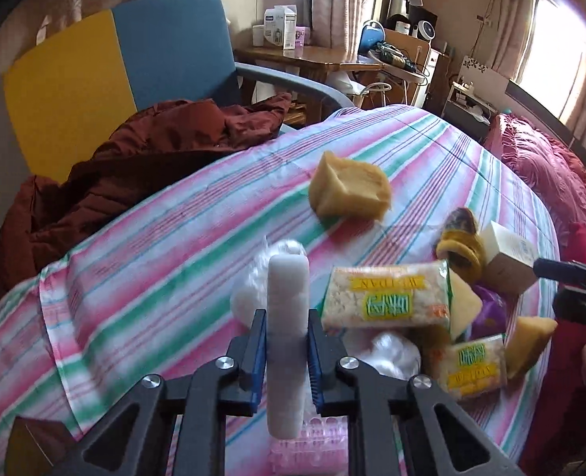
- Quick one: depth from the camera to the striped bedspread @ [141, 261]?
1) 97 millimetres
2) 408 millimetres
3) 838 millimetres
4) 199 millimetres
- 4
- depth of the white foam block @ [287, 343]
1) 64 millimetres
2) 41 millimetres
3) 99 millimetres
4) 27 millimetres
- 3
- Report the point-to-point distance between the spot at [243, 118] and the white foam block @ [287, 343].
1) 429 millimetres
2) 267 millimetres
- 1
